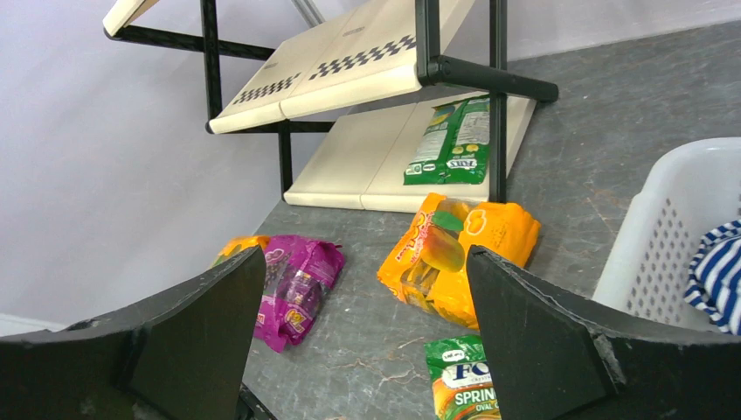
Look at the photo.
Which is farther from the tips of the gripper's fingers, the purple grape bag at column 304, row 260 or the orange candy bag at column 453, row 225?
the purple grape bag
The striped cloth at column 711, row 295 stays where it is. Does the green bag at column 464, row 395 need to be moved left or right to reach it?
right
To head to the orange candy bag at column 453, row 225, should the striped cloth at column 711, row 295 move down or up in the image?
up
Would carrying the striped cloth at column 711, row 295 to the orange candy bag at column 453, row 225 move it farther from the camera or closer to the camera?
farther
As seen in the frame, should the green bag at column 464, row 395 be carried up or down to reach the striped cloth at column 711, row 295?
up
